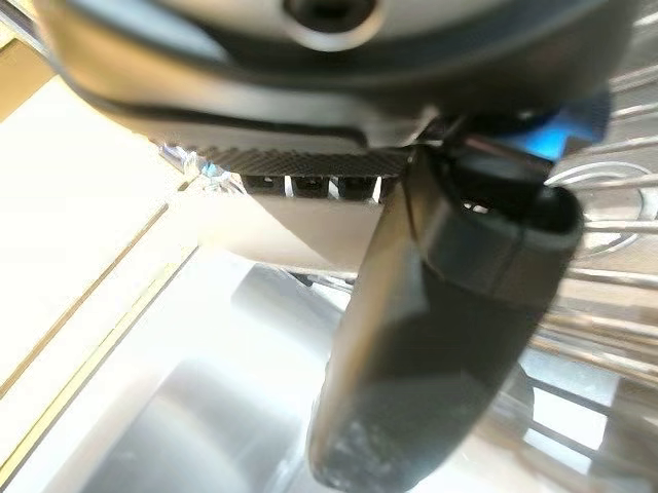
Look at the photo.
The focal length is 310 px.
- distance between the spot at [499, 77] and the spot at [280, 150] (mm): 45
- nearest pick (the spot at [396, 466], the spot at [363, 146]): spot at [363, 146]
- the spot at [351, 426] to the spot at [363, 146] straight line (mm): 67
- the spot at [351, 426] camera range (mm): 79
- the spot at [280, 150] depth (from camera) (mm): 70
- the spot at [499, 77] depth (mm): 44
